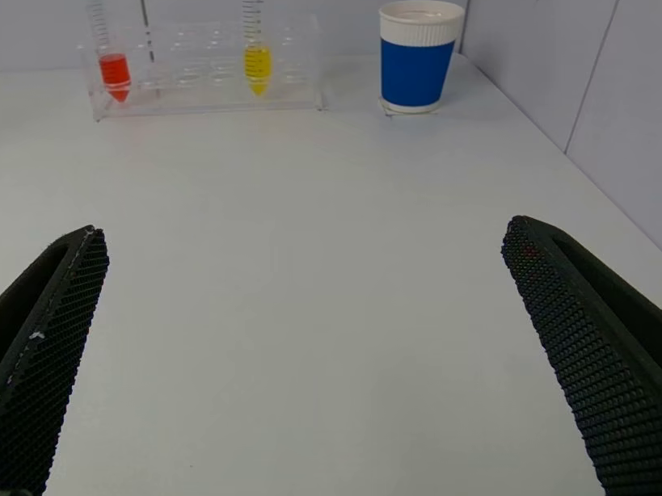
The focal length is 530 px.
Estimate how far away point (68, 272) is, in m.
0.11
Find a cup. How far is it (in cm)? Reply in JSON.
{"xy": [420, 23], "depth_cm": 46.1}
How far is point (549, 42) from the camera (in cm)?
46.9
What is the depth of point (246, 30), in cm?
53.5
